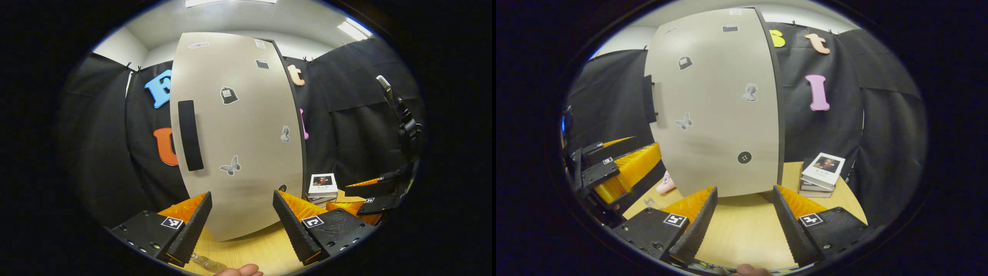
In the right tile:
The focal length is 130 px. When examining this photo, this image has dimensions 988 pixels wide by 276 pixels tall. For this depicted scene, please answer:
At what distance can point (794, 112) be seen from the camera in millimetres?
736

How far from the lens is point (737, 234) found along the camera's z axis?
1.094 ft

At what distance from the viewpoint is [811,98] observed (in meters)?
0.686

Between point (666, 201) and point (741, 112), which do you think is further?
point (666, 201)

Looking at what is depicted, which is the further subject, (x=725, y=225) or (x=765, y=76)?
(x=725, y=225)

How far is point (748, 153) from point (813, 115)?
0.645 m

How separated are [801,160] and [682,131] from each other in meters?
0.830

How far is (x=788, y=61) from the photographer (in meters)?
0.638

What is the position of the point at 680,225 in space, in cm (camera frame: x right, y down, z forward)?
(-4.6, 7.0, 6.1)

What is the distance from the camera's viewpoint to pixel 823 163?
522mm

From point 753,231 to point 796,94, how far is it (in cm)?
87.3

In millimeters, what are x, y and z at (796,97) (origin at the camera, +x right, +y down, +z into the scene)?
(350, -321, 708)

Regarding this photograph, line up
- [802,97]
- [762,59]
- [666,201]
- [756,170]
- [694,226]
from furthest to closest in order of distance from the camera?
[802,97] → [666,201] → [756,170] → [762,59] → [694,226]

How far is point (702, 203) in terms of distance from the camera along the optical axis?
11.1 centimetres

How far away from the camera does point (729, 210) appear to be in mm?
463

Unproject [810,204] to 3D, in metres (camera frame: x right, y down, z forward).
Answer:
(0.068, 0.073, 0.097)

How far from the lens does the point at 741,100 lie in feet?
0.930

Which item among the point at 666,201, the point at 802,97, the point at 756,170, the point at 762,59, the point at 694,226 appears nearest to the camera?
the point at 694,226

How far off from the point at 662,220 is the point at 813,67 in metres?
1.018

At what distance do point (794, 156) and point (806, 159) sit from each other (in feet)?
0.592

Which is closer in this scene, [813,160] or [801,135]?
[813,160]

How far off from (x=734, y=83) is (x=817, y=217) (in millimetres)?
313

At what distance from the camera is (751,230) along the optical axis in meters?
0.351
